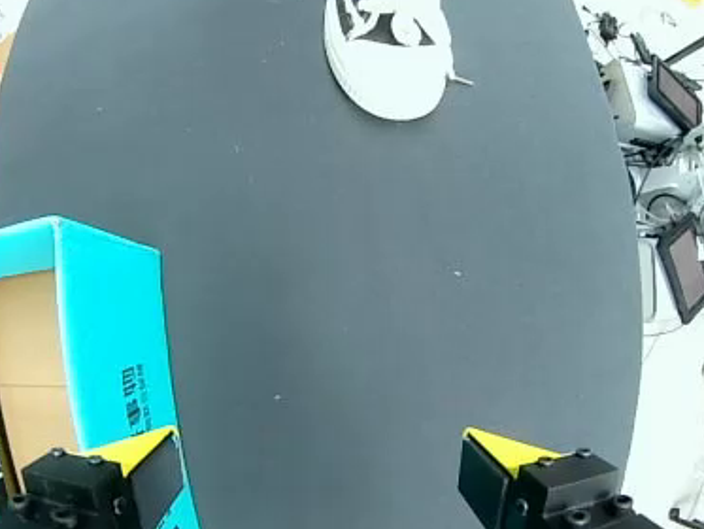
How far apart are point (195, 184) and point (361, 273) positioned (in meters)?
0.15

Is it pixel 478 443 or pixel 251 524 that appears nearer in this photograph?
pixel 478 443

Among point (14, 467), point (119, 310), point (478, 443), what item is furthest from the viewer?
point (14, 467)

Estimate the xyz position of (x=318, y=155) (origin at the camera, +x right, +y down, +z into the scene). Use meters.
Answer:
(-0.027, -0.089, 0.317)

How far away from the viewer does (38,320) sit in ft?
0.91

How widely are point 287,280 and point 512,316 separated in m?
0.19

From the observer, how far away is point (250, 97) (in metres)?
0.32

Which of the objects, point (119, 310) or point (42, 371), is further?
point (42, 371)

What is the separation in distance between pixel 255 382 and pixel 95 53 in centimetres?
36.2

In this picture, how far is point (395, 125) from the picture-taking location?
0.33 metres

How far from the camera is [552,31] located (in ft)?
1.18

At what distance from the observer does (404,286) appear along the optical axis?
0.32m

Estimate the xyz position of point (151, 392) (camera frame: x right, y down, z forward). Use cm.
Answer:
(-14.2, 9.0, 24.8)

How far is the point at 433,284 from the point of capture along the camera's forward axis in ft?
1.05

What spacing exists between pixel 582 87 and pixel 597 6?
1645 millimetres

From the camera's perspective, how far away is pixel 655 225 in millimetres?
991

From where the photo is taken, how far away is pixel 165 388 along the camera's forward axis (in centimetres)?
27.2
